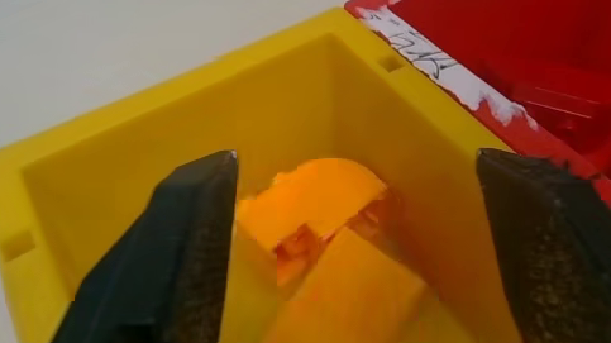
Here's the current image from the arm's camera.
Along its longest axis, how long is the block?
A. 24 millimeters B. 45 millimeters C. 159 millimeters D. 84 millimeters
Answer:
B
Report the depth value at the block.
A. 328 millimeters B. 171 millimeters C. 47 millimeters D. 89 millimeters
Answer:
B
